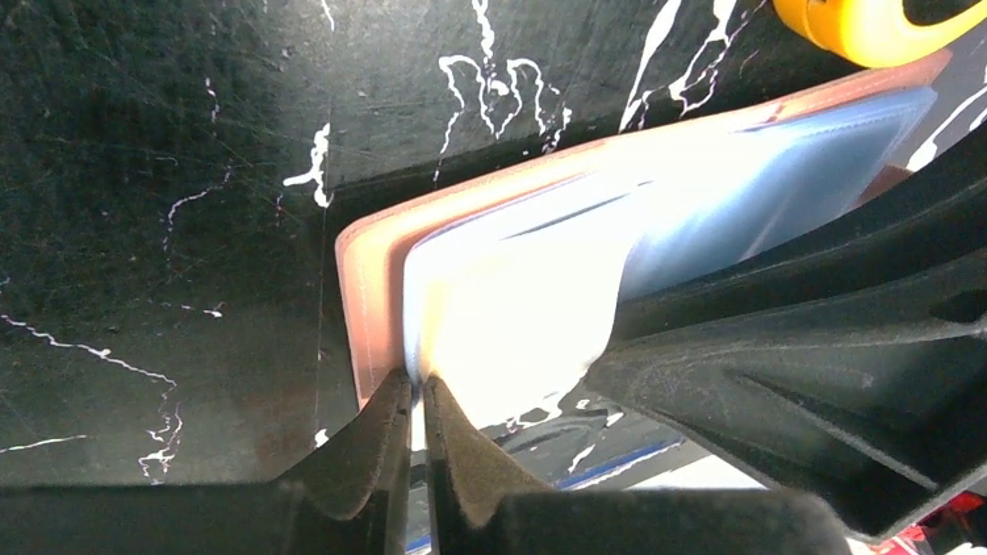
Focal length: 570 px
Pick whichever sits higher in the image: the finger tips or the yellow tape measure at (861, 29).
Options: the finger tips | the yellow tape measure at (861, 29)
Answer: the yellow tape measure at (861, 29)
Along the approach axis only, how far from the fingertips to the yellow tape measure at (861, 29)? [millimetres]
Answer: 17 millimetres.
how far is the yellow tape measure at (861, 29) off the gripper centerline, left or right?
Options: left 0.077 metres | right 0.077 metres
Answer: right 0.077 metres
